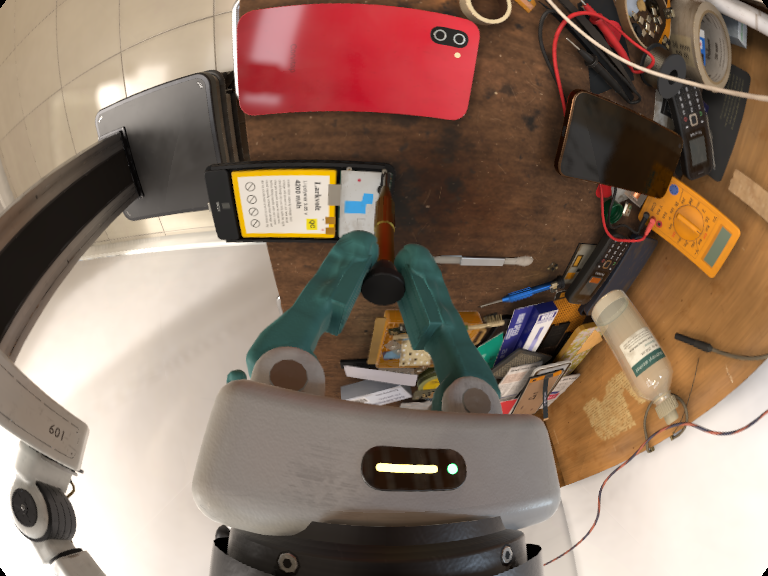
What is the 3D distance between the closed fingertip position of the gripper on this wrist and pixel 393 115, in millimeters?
120

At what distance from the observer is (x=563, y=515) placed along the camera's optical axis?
38.9 cm

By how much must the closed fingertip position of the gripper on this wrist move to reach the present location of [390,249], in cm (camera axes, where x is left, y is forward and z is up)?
(-0.3, -0.2, 0.3)

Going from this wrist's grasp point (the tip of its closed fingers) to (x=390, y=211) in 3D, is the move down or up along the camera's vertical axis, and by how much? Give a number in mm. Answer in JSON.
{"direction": "up", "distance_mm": 27}

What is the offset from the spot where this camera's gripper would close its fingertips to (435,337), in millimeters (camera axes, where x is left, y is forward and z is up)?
(-17, -28, -29)

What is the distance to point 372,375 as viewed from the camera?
38.5 cm

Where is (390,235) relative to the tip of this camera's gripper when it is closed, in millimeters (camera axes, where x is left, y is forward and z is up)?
(-3, 6, 11)

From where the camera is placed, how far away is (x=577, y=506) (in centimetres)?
36.3

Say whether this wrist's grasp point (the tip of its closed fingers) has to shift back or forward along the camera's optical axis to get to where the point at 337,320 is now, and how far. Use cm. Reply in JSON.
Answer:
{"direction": "back", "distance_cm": 3.2}

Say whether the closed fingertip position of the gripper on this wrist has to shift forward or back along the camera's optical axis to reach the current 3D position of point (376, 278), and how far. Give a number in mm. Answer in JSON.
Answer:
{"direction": "back", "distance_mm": 20}

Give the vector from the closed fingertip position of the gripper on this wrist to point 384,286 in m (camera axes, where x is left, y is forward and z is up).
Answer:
(0.000, -0.017, -0.012)

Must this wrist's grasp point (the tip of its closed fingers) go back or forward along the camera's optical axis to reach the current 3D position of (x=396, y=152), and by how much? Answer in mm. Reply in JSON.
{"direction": "forward", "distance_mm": 73}

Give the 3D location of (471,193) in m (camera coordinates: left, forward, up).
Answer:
(-0.073, 0.224, 0.079)

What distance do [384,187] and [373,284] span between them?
90 millimetres

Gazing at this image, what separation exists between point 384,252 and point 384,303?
0.02m

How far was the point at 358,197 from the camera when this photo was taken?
8.36 inches

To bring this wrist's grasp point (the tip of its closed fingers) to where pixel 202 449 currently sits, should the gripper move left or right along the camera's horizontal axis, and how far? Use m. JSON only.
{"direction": "left", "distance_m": 0.029}

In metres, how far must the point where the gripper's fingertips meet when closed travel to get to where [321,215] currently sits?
0.12

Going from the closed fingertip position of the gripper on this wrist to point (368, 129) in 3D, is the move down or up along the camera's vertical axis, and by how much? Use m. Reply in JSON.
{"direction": "up", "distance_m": 0.099}
